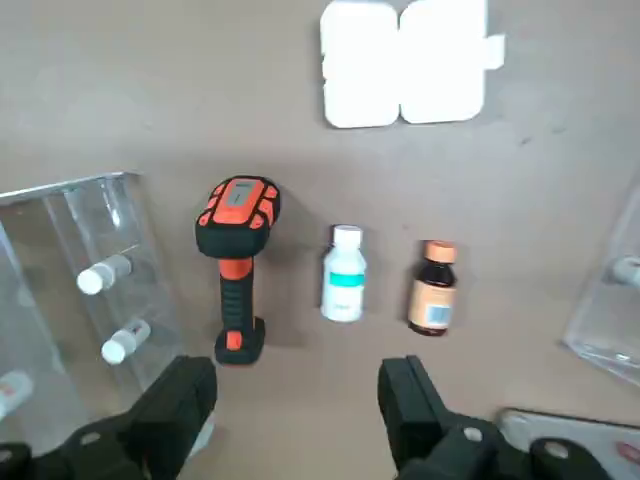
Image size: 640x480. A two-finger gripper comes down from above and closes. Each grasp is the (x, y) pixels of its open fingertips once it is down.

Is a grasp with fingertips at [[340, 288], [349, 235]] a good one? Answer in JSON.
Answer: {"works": false, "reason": "too_narrow"}

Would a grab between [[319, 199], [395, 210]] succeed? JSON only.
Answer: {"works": false, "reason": "misses"}

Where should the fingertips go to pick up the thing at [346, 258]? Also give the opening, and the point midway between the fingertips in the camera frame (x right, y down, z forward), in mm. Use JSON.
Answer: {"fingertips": [[315, 266], [373, 270]], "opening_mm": 65, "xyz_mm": [24, 28, 435]}

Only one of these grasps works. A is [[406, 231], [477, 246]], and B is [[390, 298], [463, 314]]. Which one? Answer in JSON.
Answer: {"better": "B", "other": "off_balance"}

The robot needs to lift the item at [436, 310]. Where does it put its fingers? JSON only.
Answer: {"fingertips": [[403, 281], [459, 287]]}

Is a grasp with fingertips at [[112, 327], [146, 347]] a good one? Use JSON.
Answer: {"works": true}

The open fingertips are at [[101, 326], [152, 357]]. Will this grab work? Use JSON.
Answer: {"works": true}

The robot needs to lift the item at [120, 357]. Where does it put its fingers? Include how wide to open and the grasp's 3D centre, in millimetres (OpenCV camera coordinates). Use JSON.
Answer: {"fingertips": [[112, 324], [143, 353]], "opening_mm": 50, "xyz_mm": [-233, 113, 458]}

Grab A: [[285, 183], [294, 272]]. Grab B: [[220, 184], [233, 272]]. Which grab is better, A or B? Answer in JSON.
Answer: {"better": "B", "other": "misses"}

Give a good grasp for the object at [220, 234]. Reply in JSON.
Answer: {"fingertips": [[190, 217], [278, 219]]}

